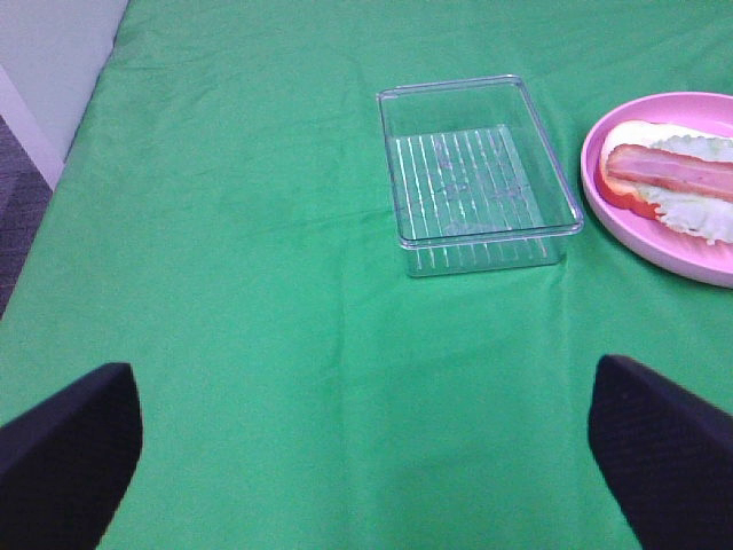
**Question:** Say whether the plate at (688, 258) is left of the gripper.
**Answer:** no

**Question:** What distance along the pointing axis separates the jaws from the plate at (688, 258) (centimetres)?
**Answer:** 27.2 cm

